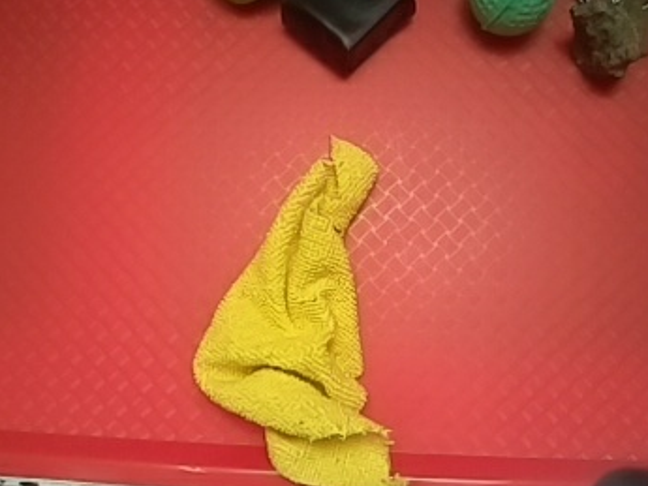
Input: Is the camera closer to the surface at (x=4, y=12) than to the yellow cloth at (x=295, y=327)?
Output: no
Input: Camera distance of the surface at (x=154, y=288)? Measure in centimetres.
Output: 29.2 centimetres
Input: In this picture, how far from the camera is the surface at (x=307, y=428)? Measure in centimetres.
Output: 25.9 centimetres
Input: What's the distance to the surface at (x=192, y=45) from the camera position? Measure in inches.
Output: 12.4 inches
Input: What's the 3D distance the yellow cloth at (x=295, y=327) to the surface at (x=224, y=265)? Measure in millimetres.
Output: 48 millimetres
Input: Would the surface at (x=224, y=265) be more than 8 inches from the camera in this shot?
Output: yes
